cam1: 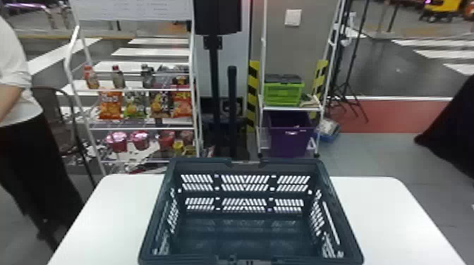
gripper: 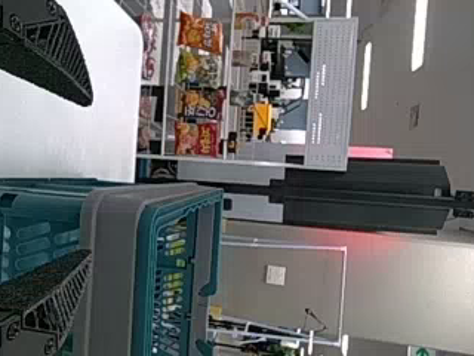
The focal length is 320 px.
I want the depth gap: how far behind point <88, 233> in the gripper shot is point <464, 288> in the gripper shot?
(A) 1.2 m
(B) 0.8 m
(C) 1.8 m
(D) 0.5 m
C
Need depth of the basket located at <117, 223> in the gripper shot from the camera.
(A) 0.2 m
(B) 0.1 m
A
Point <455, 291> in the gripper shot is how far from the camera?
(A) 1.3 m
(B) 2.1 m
B
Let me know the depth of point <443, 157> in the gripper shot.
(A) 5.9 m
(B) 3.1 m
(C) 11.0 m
B
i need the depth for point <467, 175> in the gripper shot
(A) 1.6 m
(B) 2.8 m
B
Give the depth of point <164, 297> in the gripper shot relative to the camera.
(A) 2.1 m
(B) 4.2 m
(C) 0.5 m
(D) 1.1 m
C
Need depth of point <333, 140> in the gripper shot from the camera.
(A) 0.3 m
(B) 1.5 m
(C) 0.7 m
B
